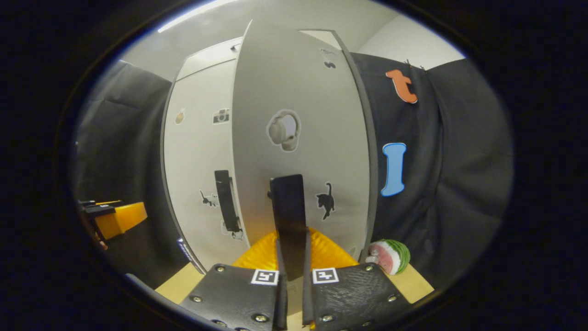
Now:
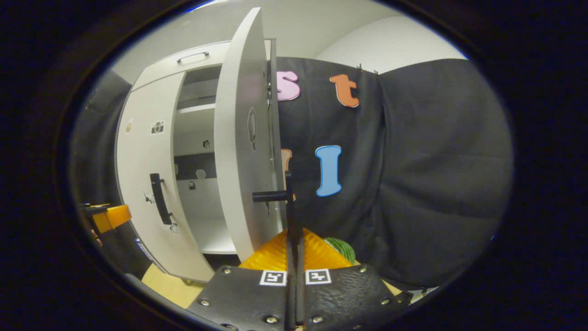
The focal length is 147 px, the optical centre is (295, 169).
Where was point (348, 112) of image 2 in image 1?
[409, 109]
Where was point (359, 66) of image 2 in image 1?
[407, 61]
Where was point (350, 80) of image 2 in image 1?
[404, 75]
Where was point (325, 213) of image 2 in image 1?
[387, 213]
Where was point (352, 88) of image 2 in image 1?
[408, 84]
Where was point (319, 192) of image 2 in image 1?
[383, 191]
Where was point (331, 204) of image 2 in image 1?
[393, 204]
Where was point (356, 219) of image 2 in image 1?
[413, 221]
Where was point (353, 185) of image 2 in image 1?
[415, 185]
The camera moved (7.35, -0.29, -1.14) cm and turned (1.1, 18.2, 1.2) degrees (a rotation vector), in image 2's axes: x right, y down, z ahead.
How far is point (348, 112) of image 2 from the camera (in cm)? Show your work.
In image 1: (409, 109)
Lens distortion: too large to triangulate
Depth ≈ 52.2 cm
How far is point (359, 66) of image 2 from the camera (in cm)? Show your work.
In image 1: (407, 61)
Lens distortion: too large to triangulate
Depth ≈ 57.5 cm
